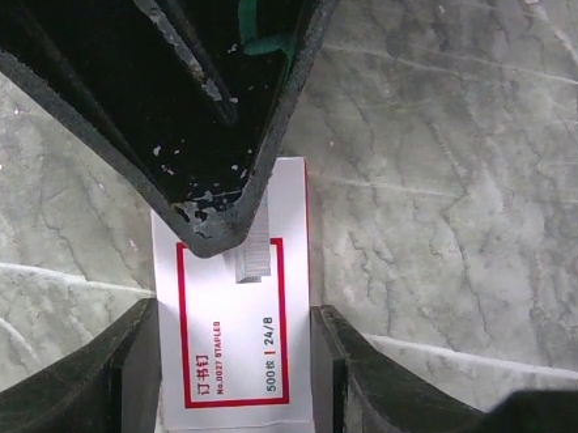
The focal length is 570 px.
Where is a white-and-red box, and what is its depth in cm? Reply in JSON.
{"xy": [233, 326], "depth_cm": 14.3}
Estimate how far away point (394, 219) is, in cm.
15.4
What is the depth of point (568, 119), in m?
0.154
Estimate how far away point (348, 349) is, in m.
0.104
